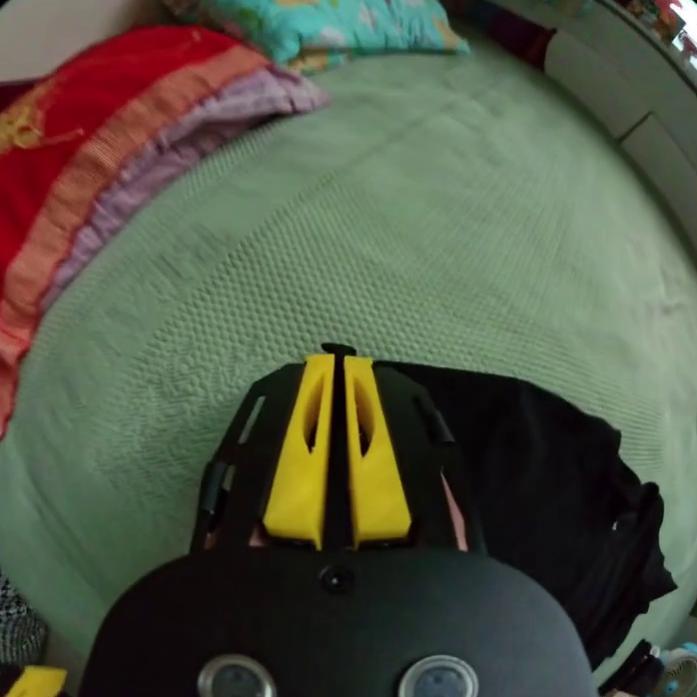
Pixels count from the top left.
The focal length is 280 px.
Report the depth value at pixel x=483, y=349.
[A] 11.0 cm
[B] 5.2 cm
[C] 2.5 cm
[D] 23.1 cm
D
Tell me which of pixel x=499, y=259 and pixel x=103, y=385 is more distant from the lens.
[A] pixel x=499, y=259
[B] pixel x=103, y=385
A
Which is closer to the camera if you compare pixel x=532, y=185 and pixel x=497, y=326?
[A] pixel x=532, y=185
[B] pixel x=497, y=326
B
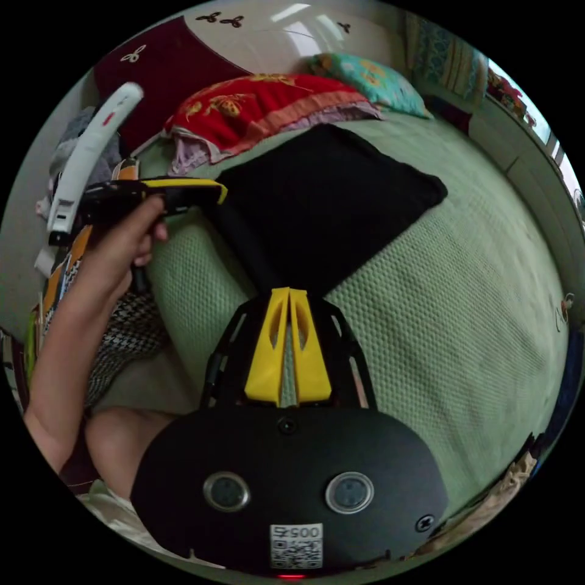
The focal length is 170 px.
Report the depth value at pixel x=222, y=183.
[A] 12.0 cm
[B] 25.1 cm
B
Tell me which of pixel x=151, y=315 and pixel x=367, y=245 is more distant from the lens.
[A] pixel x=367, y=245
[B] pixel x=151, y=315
B
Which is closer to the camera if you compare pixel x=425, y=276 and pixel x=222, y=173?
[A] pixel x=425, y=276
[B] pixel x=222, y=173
A
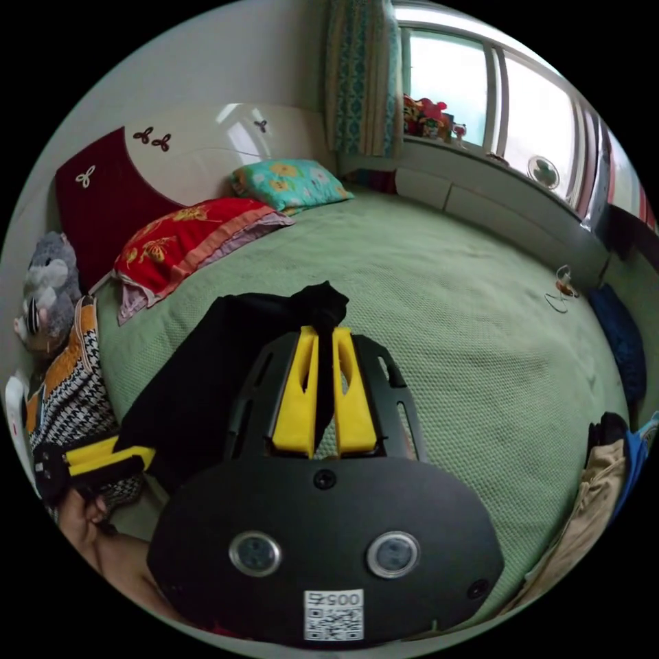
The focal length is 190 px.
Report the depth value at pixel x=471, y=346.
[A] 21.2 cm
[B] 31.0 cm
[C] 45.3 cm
B
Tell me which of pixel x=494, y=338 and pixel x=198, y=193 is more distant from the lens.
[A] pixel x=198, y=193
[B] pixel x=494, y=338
A
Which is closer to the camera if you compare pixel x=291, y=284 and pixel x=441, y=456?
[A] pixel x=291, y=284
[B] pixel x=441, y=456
B
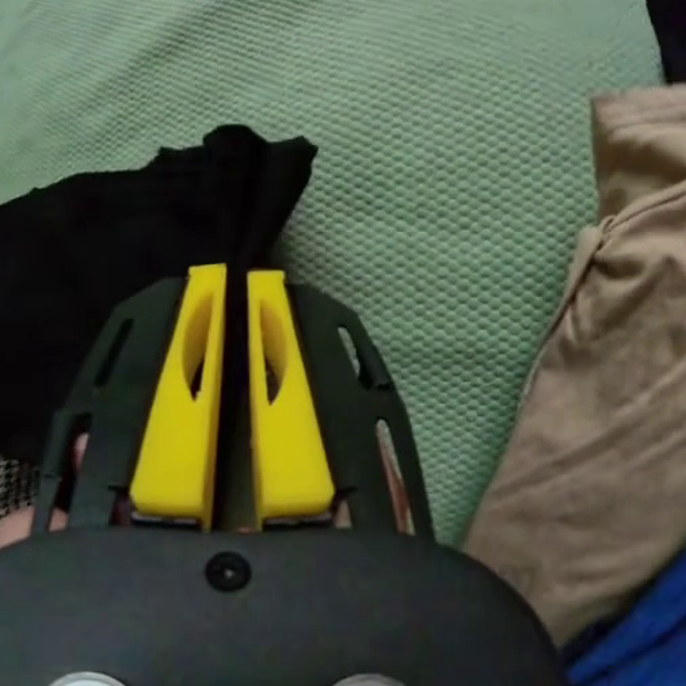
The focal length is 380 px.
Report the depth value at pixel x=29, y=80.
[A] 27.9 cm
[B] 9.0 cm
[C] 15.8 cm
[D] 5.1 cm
A
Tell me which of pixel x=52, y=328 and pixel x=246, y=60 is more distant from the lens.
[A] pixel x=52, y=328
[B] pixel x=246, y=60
A
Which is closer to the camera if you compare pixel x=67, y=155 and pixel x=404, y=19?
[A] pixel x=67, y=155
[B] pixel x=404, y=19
B
